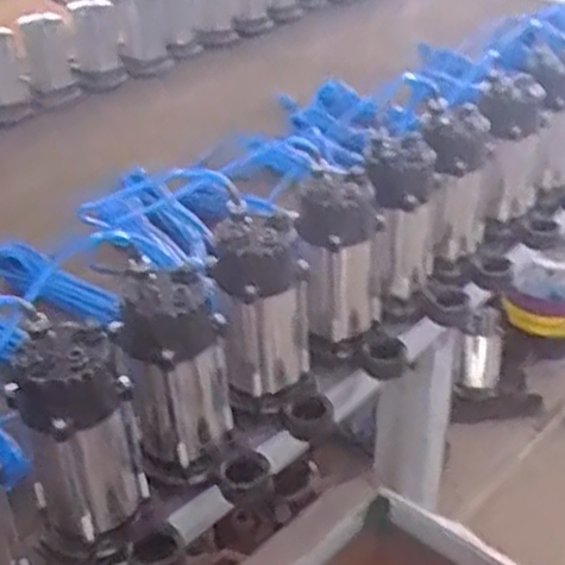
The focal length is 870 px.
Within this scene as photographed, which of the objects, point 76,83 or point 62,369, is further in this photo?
point 76,83

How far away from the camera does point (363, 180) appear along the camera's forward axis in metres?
1.014

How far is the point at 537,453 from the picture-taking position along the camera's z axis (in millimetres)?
1840

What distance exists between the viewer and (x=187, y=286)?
33.49 inches

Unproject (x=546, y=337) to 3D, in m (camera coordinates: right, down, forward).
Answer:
(0.679, 0.142, 2.242)

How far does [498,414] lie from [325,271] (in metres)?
1.160

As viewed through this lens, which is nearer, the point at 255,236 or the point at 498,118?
the point at 255,236

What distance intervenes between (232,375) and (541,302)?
1401 millimetres

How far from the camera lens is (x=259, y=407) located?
1019 mm

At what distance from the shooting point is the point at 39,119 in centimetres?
169.6

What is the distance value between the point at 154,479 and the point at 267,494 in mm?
930

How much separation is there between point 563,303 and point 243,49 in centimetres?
100.3

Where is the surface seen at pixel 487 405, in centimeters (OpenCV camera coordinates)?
(49.7, 29.9, 210.9)

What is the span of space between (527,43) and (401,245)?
46.5 centimetres

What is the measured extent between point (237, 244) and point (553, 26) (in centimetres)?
76.5

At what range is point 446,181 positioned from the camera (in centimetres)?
113.5

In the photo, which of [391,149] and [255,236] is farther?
[391,149]

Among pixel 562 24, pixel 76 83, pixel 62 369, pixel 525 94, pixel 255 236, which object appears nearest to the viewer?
pixel 62 369

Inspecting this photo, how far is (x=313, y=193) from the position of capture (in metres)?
1.009

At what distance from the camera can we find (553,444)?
1.871 meters

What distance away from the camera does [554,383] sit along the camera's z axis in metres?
2.125

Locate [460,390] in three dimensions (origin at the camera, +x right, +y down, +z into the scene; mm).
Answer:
(440, 268, 2141)

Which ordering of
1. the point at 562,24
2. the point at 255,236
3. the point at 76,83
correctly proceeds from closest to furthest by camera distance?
the point at 255,236 < the point at 562,24 < the point at 76,83
